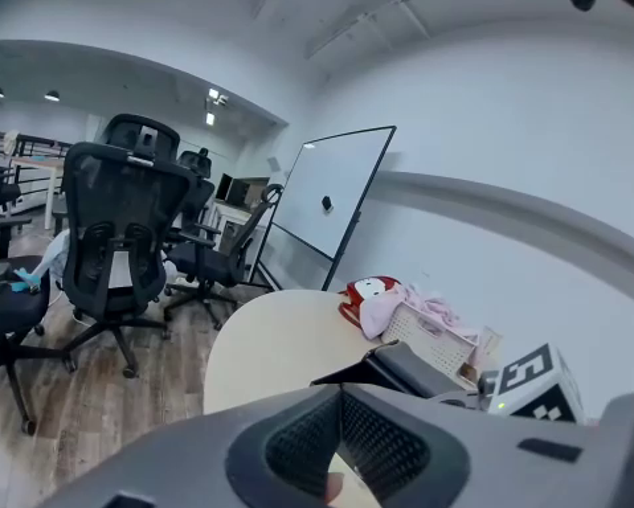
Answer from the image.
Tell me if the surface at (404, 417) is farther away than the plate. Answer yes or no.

Not in frame

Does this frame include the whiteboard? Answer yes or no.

Yes

